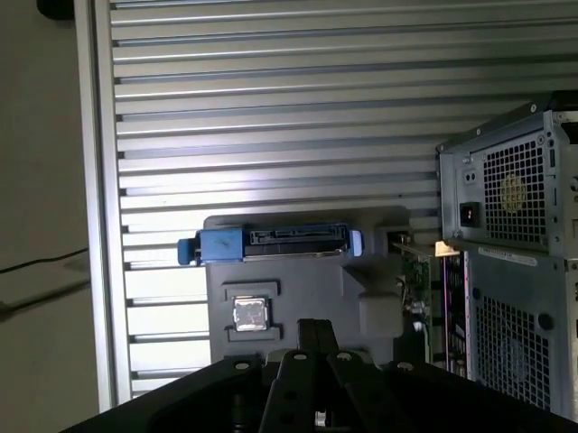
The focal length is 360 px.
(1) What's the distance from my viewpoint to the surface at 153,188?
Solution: It's about 15.0in away.
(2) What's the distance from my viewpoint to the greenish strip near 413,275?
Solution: It's about 12.8in away.
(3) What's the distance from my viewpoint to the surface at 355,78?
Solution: It's about 14.9in away.
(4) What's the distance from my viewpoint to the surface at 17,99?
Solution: It's about 45.6in away.
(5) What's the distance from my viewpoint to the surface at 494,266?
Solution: It's about 11.2in away.
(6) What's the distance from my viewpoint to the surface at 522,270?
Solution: It's about 9.8in away.
